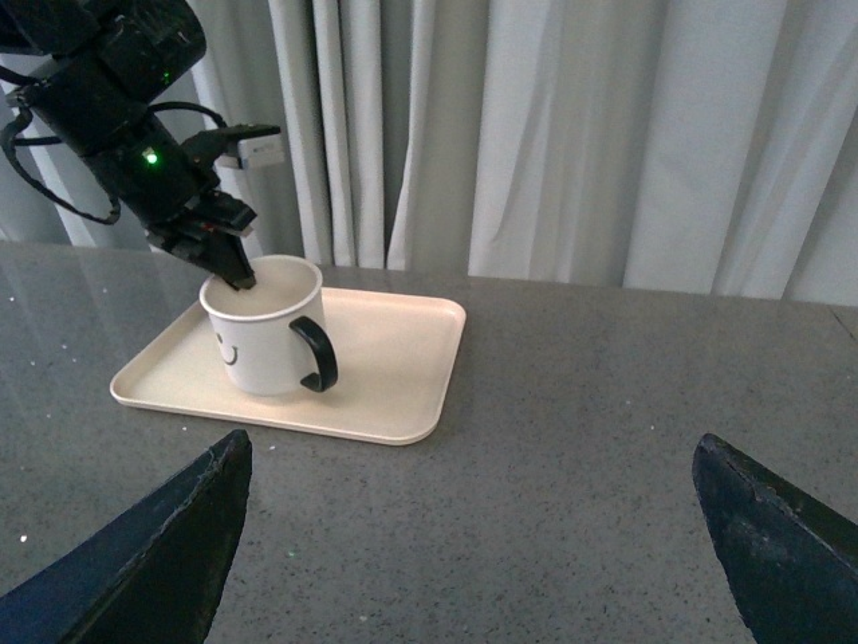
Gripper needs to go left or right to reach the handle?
left
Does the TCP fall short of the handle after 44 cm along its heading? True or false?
False
